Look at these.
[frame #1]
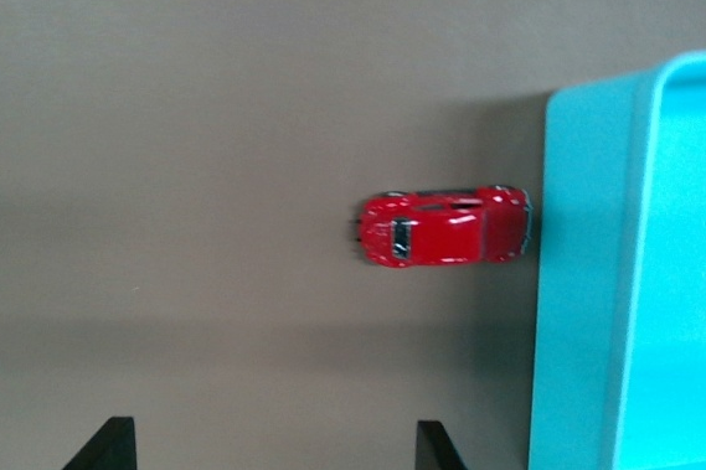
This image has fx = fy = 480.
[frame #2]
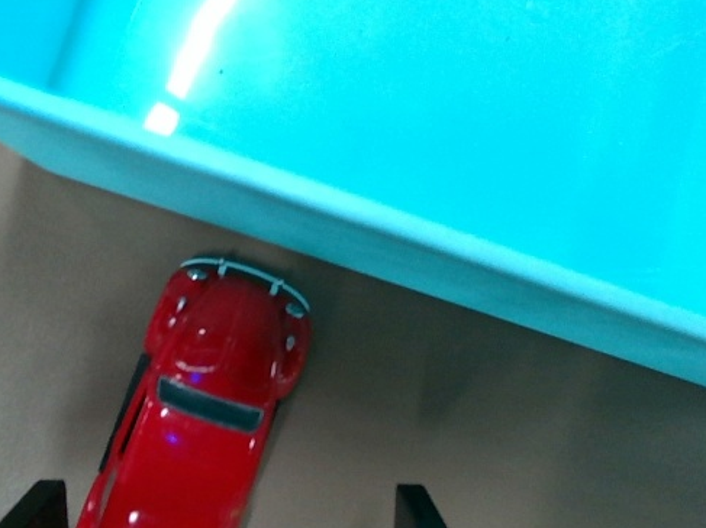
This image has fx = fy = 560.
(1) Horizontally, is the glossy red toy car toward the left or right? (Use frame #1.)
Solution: Right
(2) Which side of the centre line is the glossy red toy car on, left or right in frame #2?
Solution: Left
